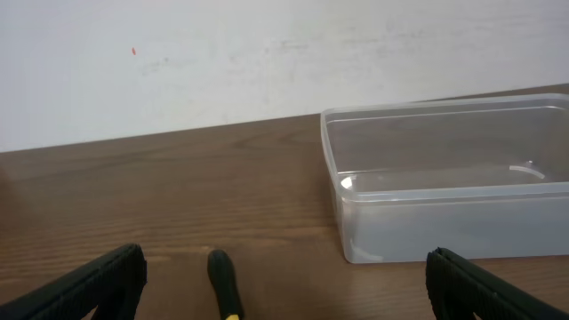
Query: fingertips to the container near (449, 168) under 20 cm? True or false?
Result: false
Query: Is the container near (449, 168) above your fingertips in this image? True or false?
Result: true
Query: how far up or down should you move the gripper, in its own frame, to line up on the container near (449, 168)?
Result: down by 11.8 cm
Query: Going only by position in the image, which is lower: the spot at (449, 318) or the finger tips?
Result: the spot at (449, 318)
